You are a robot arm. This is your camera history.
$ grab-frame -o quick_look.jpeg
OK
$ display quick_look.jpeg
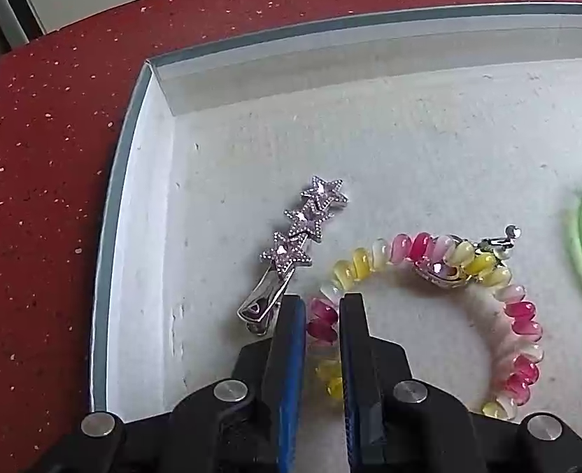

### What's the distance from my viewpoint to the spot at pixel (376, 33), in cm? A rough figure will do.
17 cm.

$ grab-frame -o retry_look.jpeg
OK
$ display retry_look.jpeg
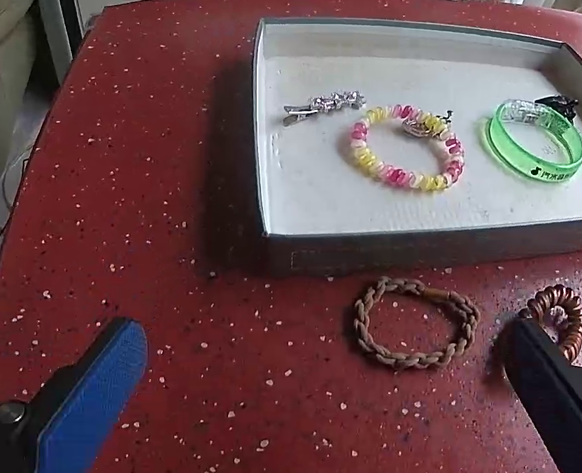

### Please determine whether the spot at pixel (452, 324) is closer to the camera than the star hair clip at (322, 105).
Yes.

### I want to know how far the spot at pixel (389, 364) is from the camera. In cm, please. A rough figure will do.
18 cm.

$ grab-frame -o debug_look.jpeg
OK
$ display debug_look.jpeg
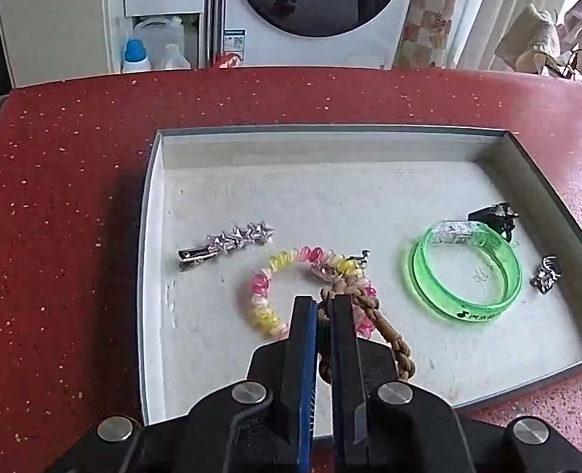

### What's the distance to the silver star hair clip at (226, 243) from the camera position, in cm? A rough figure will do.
26 cm.

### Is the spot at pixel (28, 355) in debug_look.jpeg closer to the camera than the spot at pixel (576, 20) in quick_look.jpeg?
No.

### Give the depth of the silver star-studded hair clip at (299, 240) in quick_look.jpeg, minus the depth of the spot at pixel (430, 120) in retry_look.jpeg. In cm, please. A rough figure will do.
-11 cm.

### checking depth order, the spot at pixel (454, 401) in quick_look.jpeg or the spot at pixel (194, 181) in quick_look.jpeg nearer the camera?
The spot at pixel (454, 401) in quick_look.jpeg.

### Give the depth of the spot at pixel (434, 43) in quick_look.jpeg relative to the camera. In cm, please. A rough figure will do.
18 cm.

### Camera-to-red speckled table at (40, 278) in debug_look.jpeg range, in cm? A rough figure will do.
24 cm.

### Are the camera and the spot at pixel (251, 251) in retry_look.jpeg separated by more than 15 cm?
Yes.

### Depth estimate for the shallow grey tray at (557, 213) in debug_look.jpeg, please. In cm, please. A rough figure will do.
29 cm.

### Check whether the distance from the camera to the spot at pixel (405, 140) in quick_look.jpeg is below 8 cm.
No.

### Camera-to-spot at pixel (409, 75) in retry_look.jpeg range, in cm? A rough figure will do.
32 cm.

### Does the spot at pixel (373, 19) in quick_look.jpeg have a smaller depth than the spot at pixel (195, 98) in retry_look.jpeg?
Yes.

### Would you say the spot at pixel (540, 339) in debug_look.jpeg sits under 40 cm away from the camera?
Yes.

